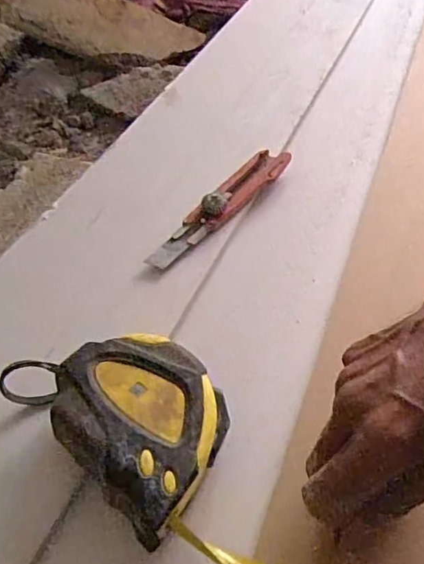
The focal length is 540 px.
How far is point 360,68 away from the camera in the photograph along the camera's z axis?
649 mm

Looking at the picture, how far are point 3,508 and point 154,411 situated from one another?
4.20 inches

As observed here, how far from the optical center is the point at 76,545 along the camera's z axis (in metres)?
0.32

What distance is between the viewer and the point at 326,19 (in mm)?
745

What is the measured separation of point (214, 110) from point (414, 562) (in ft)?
1.59

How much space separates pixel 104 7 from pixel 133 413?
1.963 feet

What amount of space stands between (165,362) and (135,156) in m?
0.29

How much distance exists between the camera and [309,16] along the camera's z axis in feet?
2.47

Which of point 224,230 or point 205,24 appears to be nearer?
point 224,230

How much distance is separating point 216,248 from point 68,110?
0.33m

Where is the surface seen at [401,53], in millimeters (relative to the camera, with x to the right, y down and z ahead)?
(248, -300, 665)

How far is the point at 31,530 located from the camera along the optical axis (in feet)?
1.06

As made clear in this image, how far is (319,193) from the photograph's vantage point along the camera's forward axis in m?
0.50

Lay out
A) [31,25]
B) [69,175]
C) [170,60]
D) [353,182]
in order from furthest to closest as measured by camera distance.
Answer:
[170,60]
[31,25]
[69,175]
[353,182]

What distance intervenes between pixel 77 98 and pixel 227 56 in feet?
0.65

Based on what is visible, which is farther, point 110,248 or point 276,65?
point 276,65

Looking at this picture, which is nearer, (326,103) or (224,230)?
(224,230)

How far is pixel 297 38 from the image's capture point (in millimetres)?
706

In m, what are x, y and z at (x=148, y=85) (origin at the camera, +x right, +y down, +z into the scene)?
(-0.081, -0.252, 0.679)

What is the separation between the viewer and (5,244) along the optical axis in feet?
1.68

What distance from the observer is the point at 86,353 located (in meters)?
0.33

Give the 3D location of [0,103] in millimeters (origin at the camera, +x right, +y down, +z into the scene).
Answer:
(-261, -223, 676)

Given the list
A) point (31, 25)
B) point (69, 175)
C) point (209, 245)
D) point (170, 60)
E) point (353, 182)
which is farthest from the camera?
point (170, 60)
